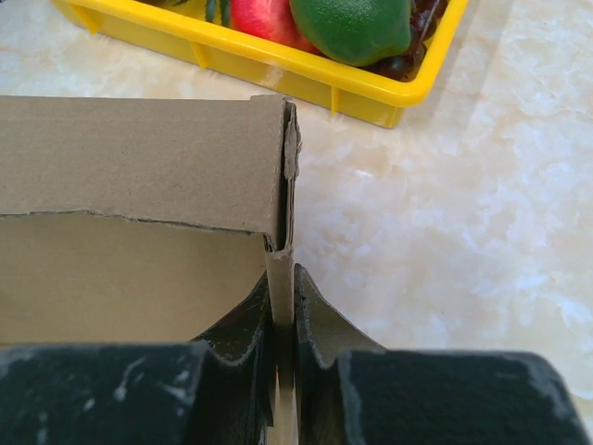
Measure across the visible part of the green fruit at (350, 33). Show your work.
True span: about 6.7 cm
Opposite edges: (302, 33), (410, 33)
Span in the image = 410 - 302 = 108 px
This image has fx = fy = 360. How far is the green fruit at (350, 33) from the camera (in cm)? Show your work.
Depth = focal length * true span / span in the image = 360 * 6.7 / 108 = 22.3 cm
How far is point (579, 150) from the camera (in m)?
0.271
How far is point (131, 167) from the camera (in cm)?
8.8
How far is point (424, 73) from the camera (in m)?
0.231
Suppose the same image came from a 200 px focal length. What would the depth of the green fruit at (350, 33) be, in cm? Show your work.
Depth = focal length * true span / span in the image = 200 * 6.7 / 108 = 12.4 cm
